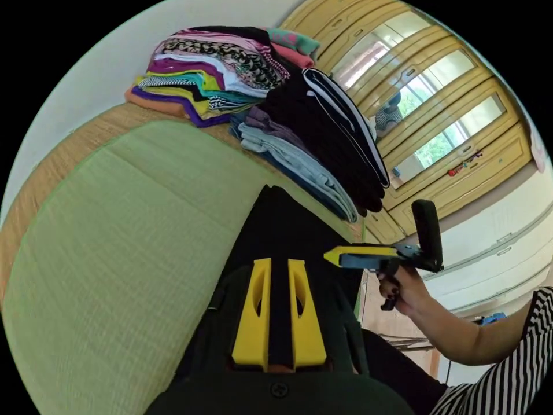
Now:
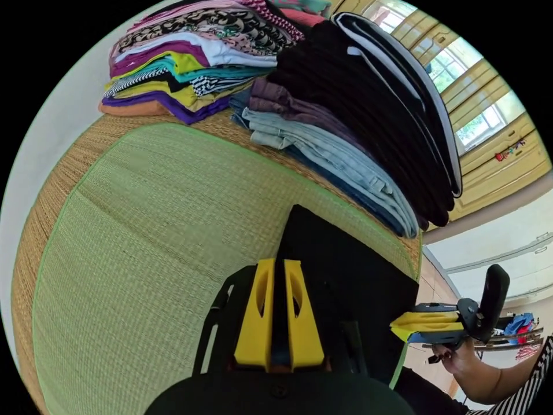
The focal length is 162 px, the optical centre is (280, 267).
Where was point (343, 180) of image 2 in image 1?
[298, 175]
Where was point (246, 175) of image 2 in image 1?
[234, 164]
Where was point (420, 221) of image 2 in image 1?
[359, 209]
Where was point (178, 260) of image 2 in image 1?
[183, 201]
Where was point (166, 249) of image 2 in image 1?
[176, 194]
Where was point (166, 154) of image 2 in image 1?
[180, 142]
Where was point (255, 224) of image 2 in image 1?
[237, 192]
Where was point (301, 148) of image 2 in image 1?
[272, 153]
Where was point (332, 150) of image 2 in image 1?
[292, 155]
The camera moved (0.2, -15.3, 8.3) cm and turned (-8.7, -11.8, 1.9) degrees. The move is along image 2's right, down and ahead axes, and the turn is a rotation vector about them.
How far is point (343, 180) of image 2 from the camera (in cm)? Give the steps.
Same point in image 1: (298, 175)
Lens distortion: too large to triangulate
Depth ≈ 27.0 cm
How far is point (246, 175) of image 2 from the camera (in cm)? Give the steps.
Same point in image 1: (234, 164)
Lens distortion: too large to triangulate
Depth ≈ 24.6 cm
